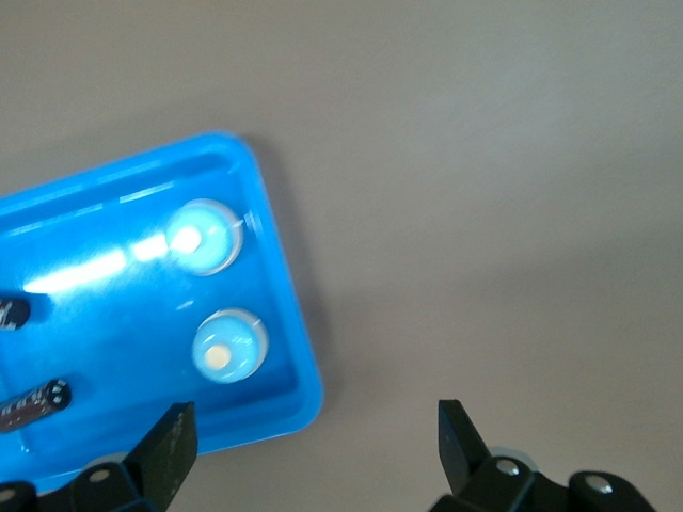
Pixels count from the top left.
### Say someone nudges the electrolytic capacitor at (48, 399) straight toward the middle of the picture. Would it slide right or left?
Right

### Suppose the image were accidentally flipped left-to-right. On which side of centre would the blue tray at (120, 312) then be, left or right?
Right

